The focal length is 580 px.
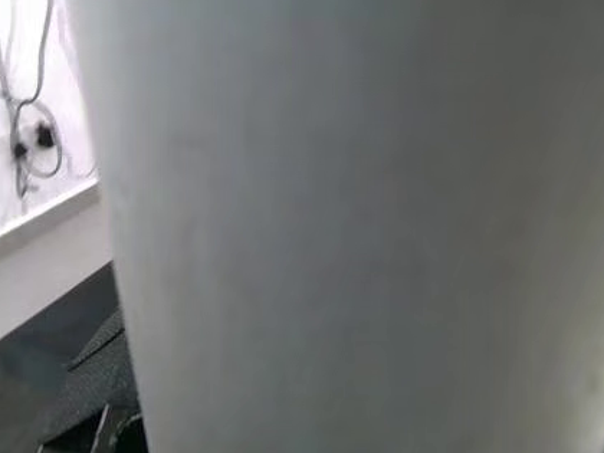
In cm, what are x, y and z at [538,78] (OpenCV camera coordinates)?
(1.9, -1.2, 4.7)

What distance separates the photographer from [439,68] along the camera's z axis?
4.6 cm

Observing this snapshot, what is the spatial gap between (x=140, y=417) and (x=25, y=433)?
0.719 ft

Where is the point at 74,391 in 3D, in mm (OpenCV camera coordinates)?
(-29, 21, 75)

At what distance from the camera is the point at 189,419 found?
0.062m

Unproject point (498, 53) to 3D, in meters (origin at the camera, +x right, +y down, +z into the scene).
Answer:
(0.016, -0.014, 0.046)

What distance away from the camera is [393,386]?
0.055m

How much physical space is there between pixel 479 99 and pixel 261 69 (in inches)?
0.70

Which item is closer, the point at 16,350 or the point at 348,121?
the point at 348,121

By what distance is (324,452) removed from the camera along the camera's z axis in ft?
0.198

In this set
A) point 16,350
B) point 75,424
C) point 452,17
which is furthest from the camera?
point 16,350

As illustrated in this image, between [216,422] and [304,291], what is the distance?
0.063 ft

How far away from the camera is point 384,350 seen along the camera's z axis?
0.053 m

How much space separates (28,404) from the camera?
0.265 meters

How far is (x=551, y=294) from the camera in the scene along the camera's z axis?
52 millimetres

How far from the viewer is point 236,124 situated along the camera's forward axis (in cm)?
4.8

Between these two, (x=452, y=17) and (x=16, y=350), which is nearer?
(x=452, y=17)

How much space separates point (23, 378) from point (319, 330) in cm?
27.0

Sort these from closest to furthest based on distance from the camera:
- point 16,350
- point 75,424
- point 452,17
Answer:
point 452,17
point 75,424
point 16,350

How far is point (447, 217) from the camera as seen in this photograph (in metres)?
0.049

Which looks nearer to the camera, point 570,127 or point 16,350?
point 570,127
